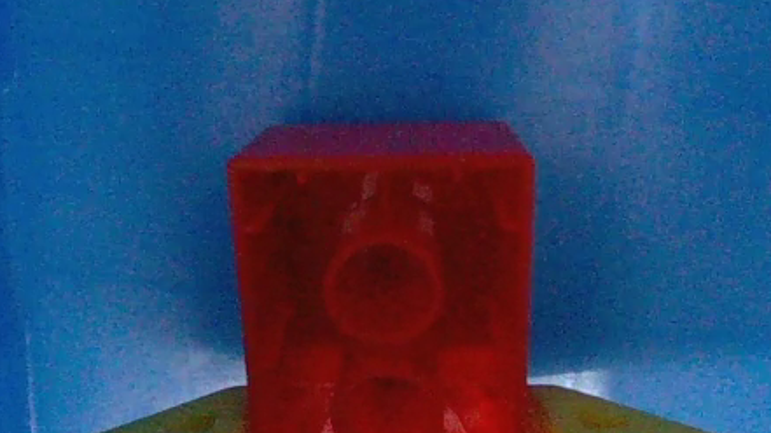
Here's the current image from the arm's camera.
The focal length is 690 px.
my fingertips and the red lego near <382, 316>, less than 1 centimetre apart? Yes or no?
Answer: no
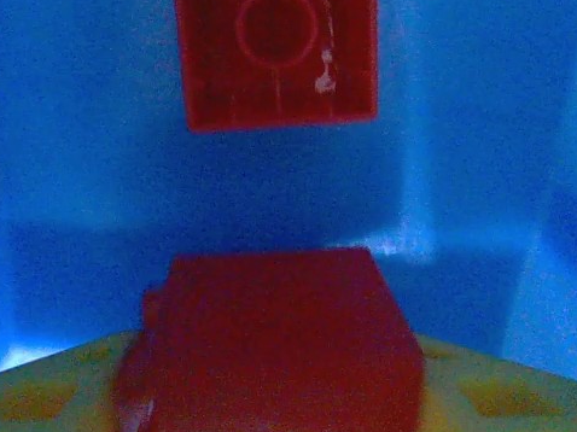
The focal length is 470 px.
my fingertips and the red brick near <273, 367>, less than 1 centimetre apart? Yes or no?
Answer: no
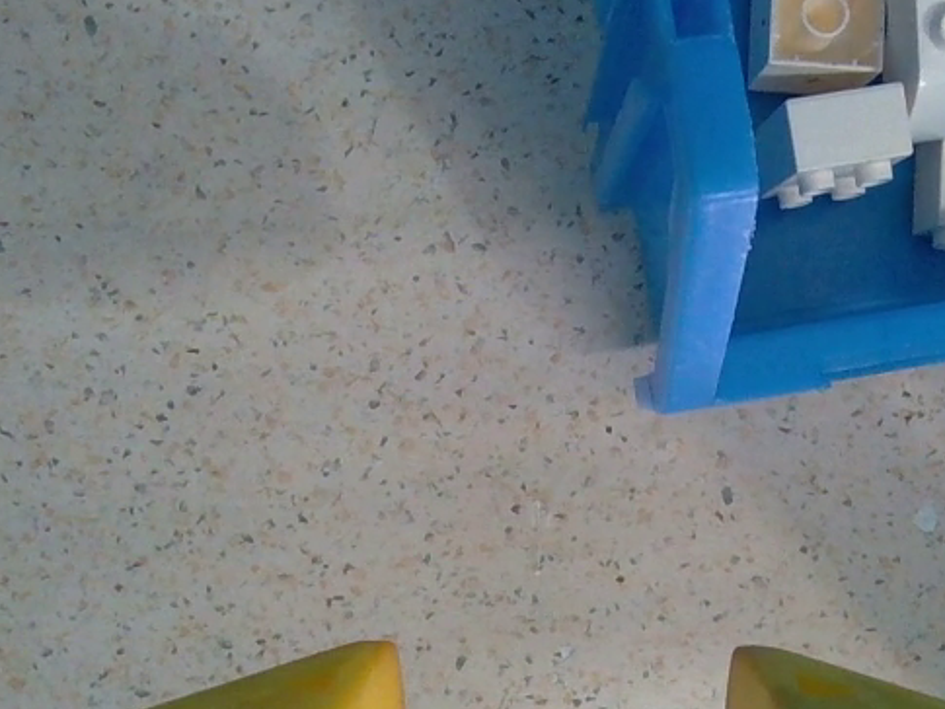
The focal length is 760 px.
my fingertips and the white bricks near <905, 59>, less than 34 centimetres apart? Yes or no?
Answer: yes
